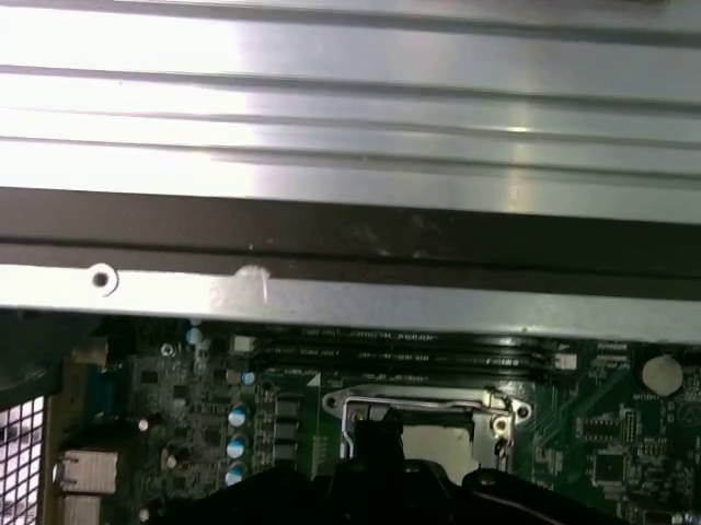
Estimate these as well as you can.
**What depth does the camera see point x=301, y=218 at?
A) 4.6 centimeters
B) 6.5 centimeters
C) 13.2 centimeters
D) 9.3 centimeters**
B

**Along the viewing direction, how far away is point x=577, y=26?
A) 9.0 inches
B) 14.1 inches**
A

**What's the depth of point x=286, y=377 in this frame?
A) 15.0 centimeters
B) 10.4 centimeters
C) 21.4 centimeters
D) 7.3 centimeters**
C

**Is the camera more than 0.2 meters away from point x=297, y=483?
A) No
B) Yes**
A

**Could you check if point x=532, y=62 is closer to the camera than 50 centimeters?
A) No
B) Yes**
B

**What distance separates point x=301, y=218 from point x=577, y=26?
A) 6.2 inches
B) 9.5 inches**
B

